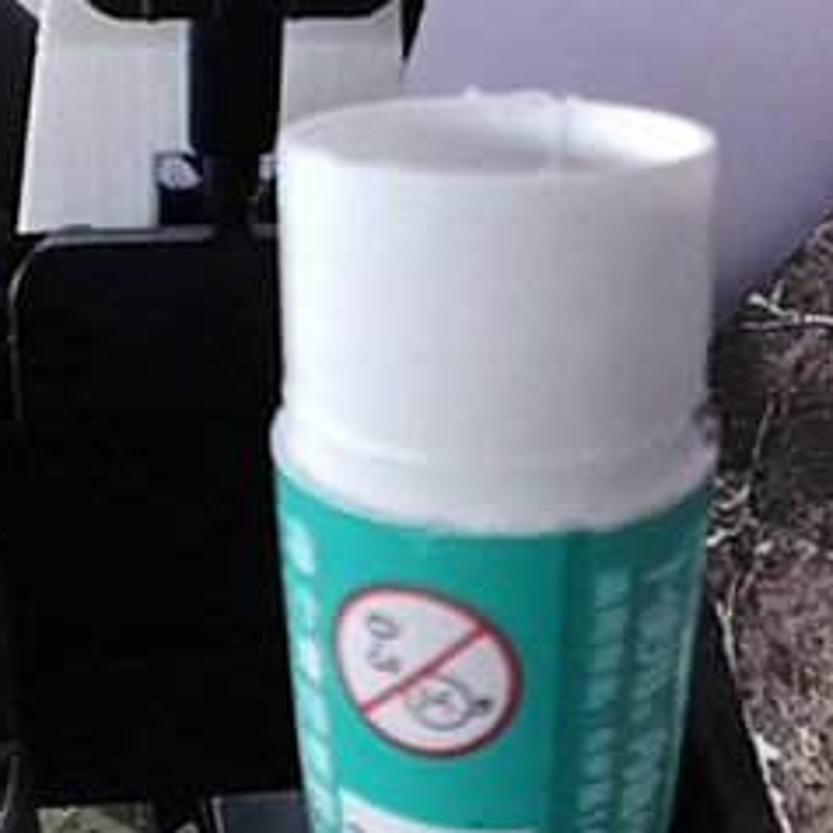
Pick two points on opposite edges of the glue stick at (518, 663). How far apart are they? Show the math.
Actual size ≈ 2.2 cm
Edges: (292, 663), (687, 663)
Size in the image = 687 - 292 = 395 px
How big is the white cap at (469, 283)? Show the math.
Actual size ≈ 2.1 cm
Edges: (285, 283), (712, 283)
Size in the image = 712 - 285 = 427 px
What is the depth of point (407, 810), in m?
0.063
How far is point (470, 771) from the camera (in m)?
0.061
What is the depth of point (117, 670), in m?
0.131
